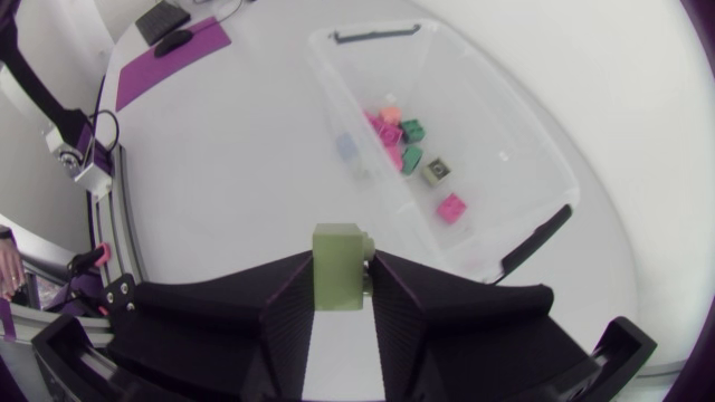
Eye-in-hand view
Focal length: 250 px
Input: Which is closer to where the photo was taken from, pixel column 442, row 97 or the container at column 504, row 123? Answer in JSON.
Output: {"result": "container at column 504, row 123"}
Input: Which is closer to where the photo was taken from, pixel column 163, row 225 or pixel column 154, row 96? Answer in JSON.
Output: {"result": "pixel column 163, row 225"}
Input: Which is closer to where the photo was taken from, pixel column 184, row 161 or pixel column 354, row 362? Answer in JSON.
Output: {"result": "pixel column 354, row 362"}
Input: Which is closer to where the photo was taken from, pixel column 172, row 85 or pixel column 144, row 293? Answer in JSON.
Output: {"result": "pixel column 144, row 293"}
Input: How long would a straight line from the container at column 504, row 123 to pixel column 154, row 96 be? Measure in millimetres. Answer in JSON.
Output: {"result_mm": 655}
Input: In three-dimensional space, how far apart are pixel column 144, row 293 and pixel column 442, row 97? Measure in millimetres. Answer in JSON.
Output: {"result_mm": 360}
